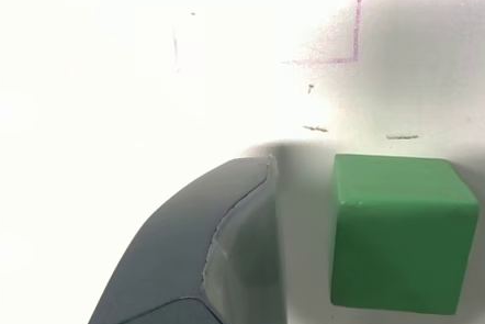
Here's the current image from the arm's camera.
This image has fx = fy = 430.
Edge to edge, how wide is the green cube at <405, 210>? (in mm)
About 38 mm.

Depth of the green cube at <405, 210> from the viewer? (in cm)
11.5 cm, roughly.

